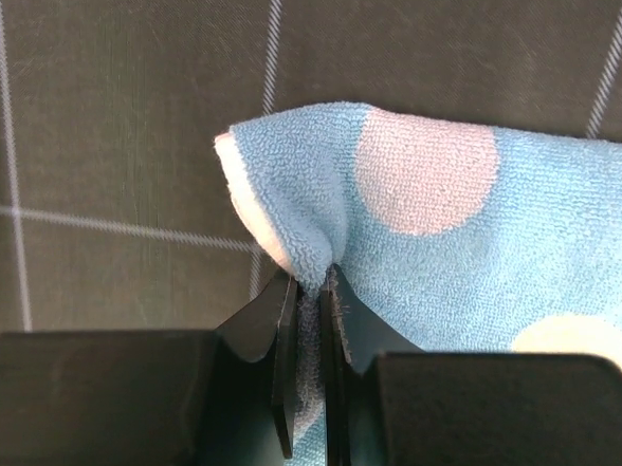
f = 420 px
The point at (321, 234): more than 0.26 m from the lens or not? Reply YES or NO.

NO

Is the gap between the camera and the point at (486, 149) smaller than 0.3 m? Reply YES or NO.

YES

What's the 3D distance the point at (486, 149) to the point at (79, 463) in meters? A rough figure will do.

About 0.13 m apart.

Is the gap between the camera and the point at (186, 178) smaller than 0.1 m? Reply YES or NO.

NO

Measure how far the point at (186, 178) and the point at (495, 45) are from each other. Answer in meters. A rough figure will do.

0.12 m or so.

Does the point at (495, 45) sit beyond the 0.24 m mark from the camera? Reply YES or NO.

NO

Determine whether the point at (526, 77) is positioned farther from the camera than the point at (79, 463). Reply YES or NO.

YES

